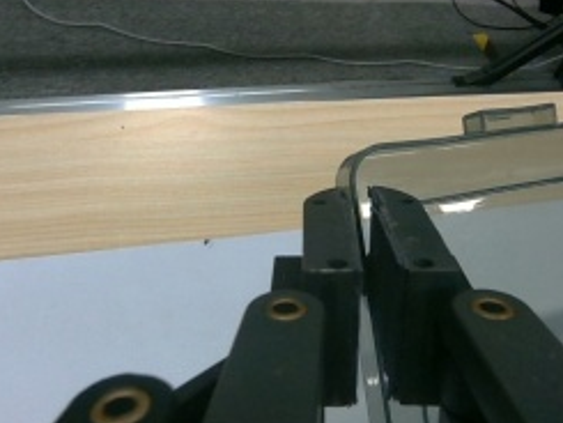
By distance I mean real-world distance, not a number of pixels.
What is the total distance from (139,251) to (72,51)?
1195 millimetres

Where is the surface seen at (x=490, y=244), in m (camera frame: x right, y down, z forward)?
(0.076, 0.012, 0.177)

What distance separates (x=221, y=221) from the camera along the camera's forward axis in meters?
0.24

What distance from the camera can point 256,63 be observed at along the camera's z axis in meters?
1.31

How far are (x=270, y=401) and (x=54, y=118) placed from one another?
0.26 meters

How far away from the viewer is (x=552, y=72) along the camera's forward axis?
4.659ft

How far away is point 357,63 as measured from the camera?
4.488 ft

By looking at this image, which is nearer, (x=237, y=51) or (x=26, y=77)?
(x=26, y=77)

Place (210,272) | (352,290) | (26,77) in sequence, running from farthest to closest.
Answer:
(26,77) → (210,272) → (352,290)

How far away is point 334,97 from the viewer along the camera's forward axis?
1271 millimetres

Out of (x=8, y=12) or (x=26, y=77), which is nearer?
(x=26, y=77)

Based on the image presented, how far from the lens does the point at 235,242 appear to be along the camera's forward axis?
214 mm

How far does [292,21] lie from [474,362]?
1.49 meters

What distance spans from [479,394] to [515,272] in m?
0.14

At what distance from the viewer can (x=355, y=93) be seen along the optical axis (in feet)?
4.22

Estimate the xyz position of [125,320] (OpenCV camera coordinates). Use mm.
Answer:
(-57, 40, 190)

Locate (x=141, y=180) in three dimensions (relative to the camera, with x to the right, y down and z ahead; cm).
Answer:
(-6.9, -1.6, 25.2)

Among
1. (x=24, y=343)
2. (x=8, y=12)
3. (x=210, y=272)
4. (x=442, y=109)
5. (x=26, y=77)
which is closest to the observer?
(x=24, y=343)

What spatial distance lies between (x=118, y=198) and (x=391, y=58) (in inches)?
50.82

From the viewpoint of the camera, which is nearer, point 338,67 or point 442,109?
point 442,109

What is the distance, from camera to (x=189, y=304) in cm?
19.7

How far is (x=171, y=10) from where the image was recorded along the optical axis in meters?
1.38

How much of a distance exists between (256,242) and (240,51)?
1193 mm
